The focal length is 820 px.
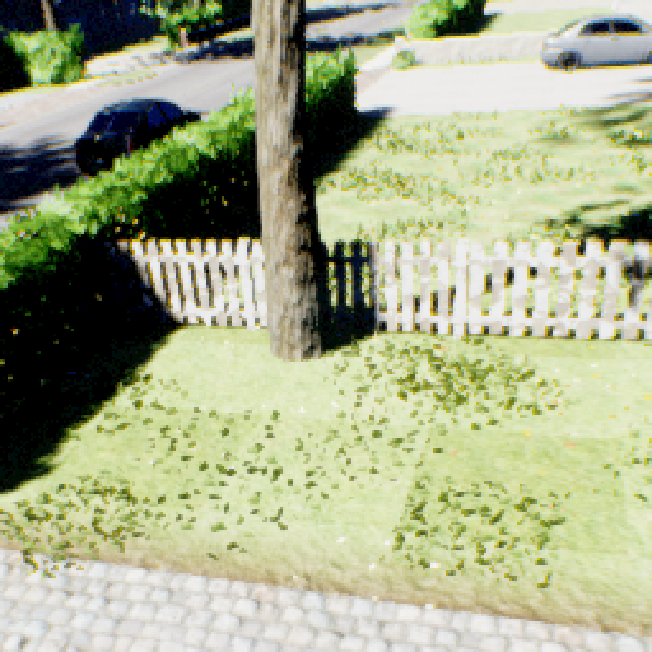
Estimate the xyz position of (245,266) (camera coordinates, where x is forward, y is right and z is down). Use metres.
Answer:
(11.85, -1.16, -0.75)

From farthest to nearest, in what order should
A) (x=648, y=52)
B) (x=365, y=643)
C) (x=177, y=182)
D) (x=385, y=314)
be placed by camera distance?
(x=648, y=52) → (x=177, y=182) → (x=385, y=314) → (x=365, y=643)

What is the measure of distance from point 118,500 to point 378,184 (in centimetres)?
1256

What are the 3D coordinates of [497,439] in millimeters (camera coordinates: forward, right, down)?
(8924, 1854, 1285)

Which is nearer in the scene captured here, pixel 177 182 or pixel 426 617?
pixel 426 617

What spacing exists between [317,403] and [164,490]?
2379mm

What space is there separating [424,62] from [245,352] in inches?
1151

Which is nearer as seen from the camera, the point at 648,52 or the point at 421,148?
the point at 421,148

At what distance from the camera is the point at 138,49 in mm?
58099

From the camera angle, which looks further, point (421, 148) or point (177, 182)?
point (421, 148)

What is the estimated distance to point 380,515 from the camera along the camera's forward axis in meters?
7.73

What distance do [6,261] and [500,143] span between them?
15.2 meters

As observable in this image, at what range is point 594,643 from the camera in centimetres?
604

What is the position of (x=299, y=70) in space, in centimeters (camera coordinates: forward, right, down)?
(998, -34, -278)

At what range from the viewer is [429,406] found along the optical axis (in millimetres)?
9718

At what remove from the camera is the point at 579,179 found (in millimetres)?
18573

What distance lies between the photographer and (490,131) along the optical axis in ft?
78.6

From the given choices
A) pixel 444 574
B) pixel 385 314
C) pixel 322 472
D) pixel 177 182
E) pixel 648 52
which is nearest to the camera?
pixel 444 574

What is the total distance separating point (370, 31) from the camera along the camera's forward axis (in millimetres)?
53912

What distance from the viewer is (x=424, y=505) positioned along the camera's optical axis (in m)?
7.83

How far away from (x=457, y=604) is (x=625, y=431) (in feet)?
11.1

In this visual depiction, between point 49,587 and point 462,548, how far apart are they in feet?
12.4

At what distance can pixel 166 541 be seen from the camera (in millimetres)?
7530
